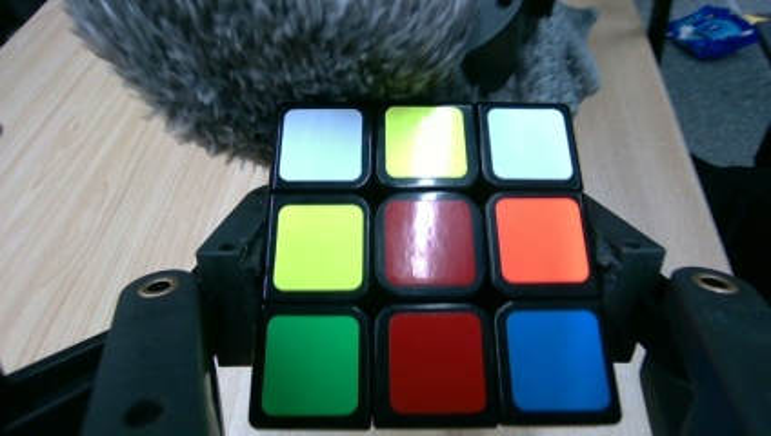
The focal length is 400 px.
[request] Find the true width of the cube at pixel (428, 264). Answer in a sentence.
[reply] It's about 2.0 cm across.
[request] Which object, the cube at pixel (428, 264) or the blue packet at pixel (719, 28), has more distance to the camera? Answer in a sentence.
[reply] The blue packet is further away.
